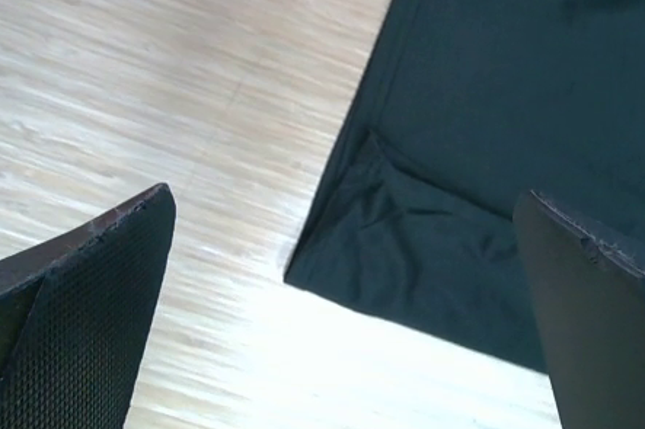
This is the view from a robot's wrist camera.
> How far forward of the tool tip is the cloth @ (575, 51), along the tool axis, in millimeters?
222
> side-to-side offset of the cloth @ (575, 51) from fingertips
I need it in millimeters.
right: 158
